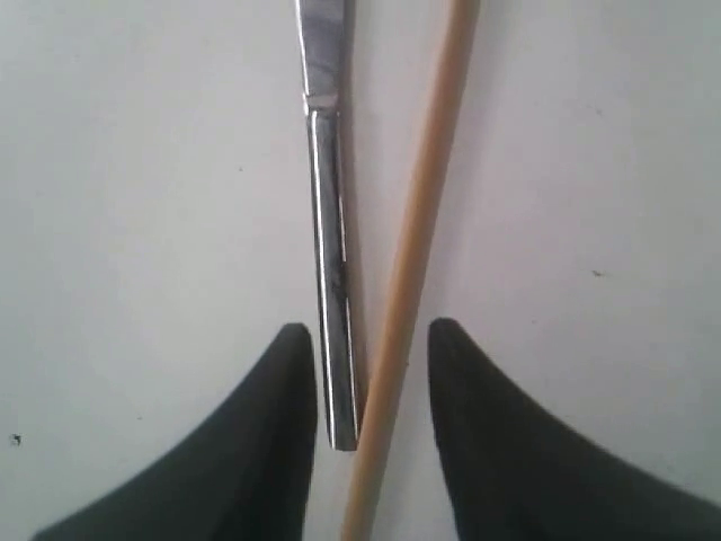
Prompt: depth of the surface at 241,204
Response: Its depth is about 7.4in.

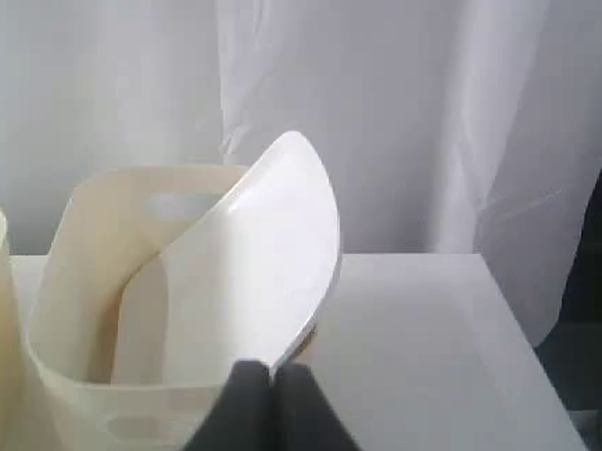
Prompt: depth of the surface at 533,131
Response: Its depth is about 28.2in.

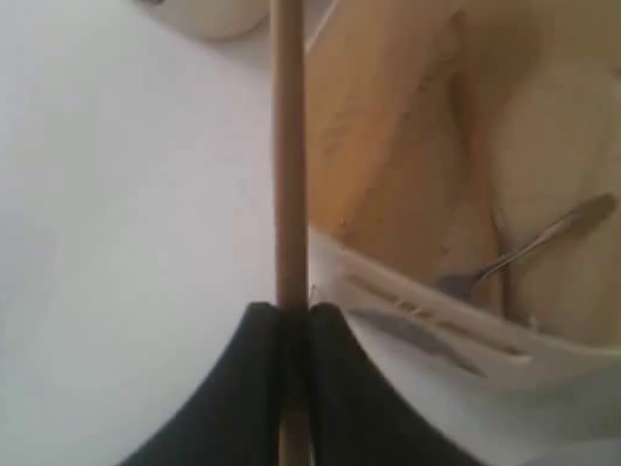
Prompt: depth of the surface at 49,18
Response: Its depth is about 18.9in.

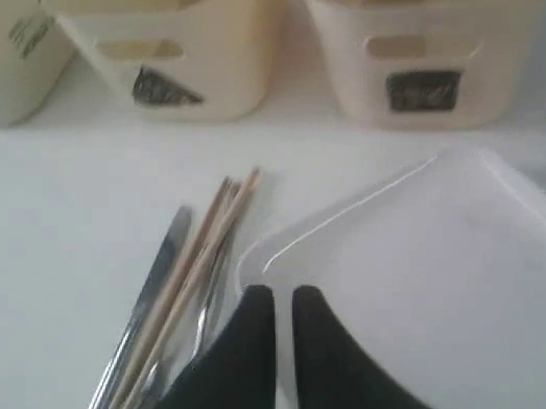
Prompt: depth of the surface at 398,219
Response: Its depth is about 15.7in.

